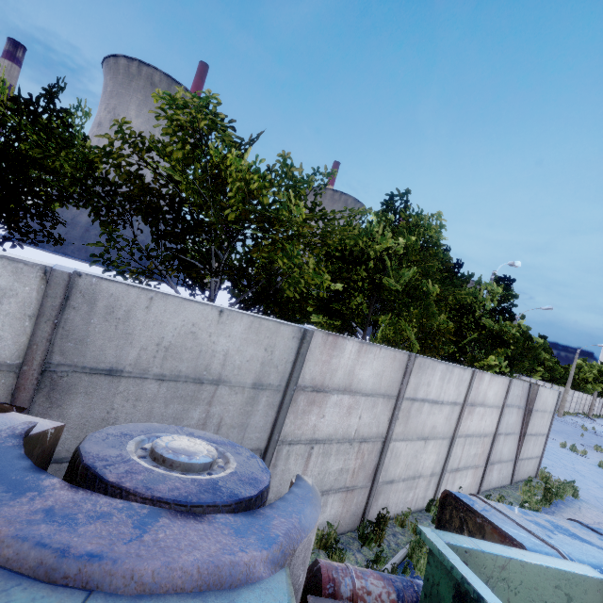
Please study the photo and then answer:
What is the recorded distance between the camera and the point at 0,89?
21.2ft

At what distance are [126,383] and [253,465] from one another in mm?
1814

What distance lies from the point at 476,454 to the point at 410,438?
12.5 ft

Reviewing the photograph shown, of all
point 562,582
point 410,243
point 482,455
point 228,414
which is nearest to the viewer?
point 562,582

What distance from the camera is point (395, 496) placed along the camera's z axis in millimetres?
6695

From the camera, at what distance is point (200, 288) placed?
623cm

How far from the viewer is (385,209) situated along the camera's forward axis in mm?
9133

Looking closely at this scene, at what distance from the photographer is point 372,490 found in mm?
6113

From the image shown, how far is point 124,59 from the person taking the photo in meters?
63.9

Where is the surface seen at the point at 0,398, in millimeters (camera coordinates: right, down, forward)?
(-2605, 836, 2609)

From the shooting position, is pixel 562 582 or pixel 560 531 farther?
pixel 560 531

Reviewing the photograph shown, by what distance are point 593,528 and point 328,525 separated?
4220 mm

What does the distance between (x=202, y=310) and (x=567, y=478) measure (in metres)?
18.7

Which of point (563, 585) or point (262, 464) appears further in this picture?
point (262, 464)

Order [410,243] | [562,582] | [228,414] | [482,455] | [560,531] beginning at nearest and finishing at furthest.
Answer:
[562,582]
[560,531]
[228,414]
[410,243]
[482,455]

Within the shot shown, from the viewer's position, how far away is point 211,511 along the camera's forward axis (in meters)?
1.58

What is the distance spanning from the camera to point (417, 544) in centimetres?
568

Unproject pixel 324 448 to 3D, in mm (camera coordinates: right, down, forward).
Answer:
(399, 2530, 5207)

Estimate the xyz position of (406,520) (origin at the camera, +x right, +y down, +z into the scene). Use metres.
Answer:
(2.29, 4.77, 6.56)

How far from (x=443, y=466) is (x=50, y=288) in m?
8.88

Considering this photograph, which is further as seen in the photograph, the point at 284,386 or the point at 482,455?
the point at 482,455

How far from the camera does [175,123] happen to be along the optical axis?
5727mm

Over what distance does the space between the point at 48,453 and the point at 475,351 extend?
1644 cm
